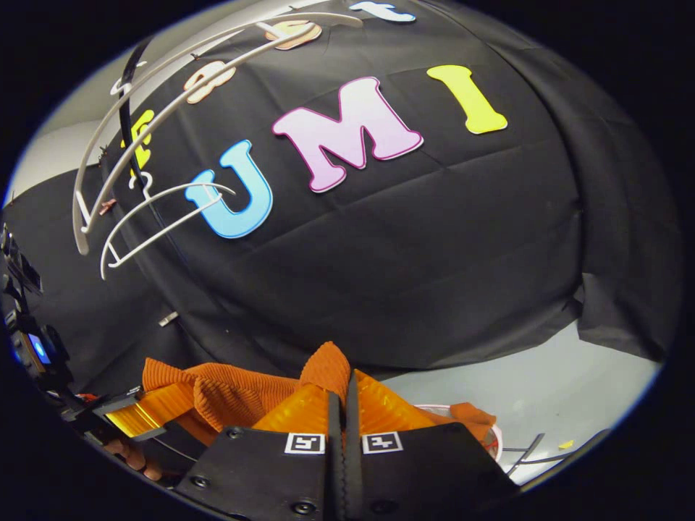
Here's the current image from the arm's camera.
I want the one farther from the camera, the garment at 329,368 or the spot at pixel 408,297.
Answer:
spot at pixel 408,297
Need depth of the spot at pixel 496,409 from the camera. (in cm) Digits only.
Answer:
54.2
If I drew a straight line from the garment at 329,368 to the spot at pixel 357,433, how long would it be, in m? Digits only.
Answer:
0.063
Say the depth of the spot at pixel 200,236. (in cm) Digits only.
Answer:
69.6
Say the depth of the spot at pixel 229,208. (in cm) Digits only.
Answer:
64.0
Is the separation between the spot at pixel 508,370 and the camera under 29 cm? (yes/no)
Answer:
No.
